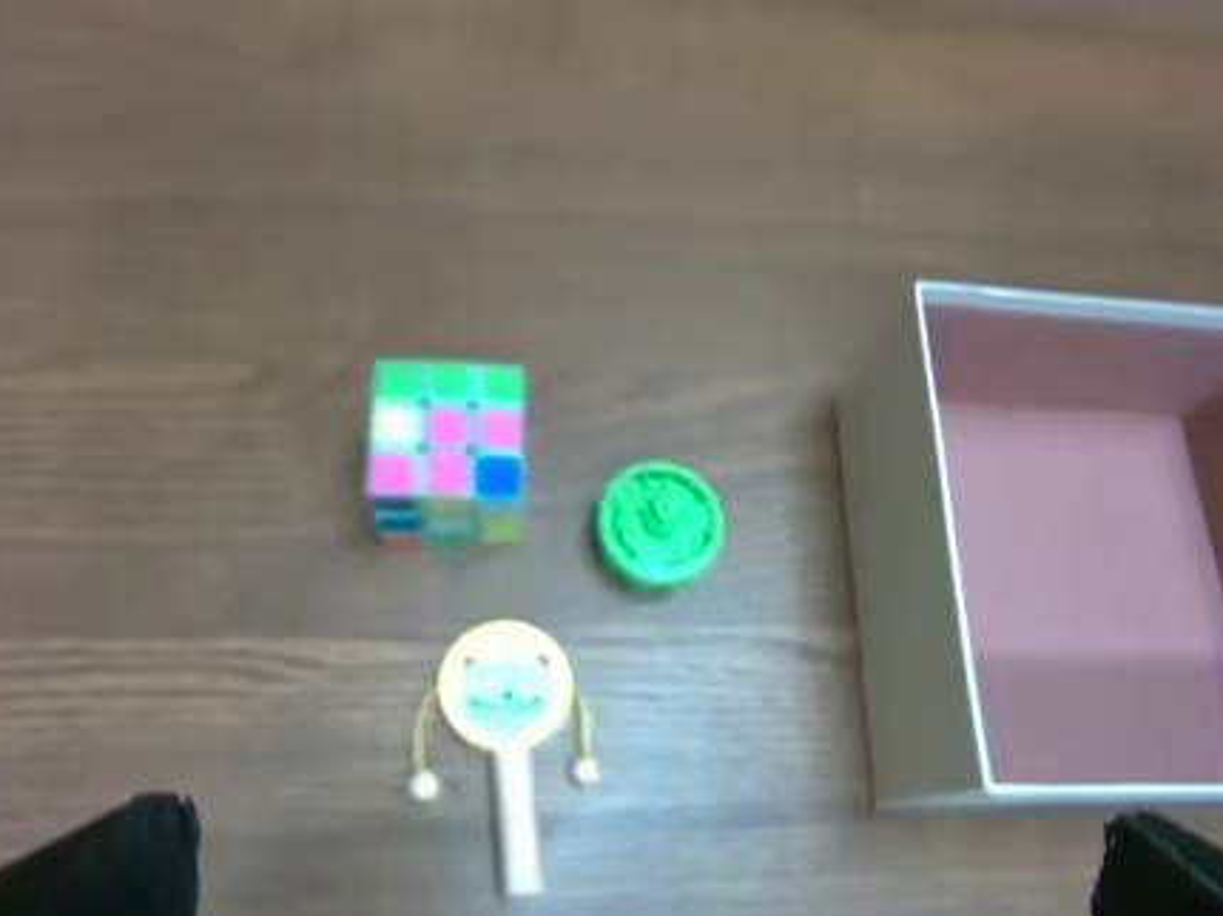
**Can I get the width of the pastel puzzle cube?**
0.057 metres

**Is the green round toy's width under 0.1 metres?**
yes

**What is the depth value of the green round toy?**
0.383 metres

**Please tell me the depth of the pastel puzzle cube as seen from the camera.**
0.346 metres

